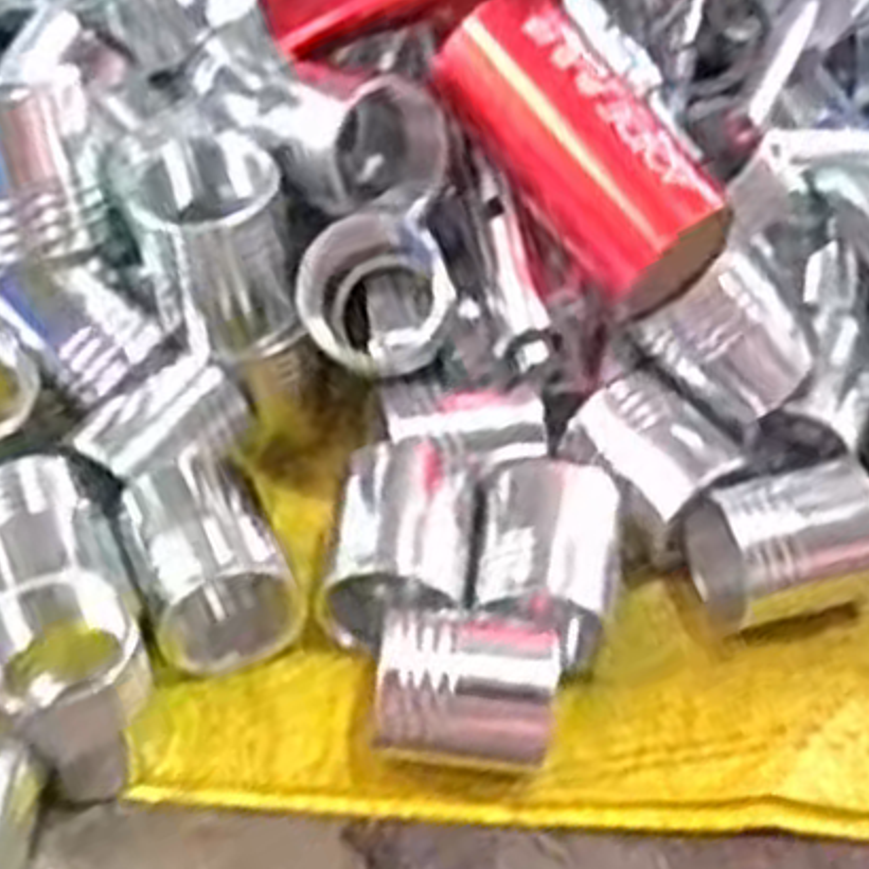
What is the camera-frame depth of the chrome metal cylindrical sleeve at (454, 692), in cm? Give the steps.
Opposite edges: (371, 692), (560, 692)
Actual span across the view ~ 3.5 cm
Apparent span = 560 - 371 = 189 px
Focal length ~ 1560 px
Distance from the camera = focal length * actual span / apparent span = 1560 * 3.5 / 189 = 28.9 cm
